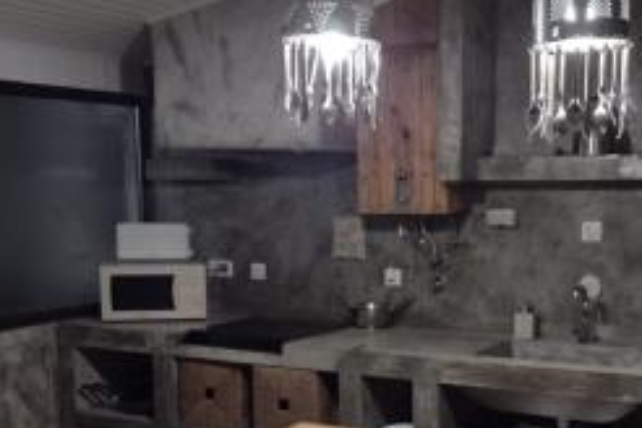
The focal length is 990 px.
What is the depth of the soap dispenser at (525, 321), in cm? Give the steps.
Opposite edges: (525, 304), (525, 342)
Actual span ≈ 16.6 cm
Apparent span = 342 − 304 = 38 px
Depth = focal length × actual span / apparent span = 990 × 16.6 / 38 = 432.5 cm
